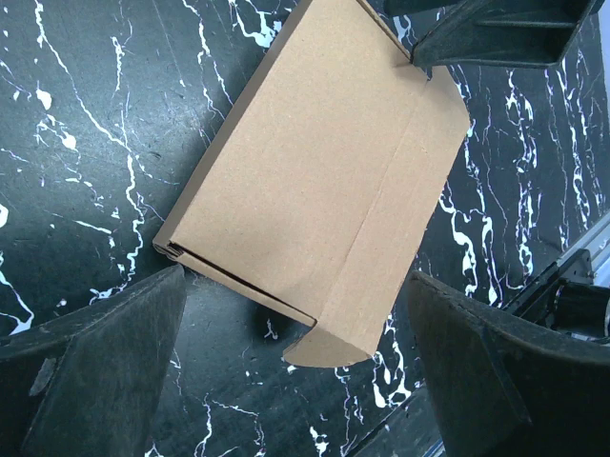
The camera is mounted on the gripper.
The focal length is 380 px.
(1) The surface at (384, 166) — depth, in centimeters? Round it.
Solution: 23 cm
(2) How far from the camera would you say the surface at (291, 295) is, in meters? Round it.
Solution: 0.20 m
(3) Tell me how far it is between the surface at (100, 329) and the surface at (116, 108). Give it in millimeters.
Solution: 150 mm
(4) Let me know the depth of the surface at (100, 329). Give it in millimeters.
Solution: 87 mm
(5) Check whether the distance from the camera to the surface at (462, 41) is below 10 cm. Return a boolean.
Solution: False
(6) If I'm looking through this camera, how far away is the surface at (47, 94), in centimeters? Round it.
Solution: 18 cm
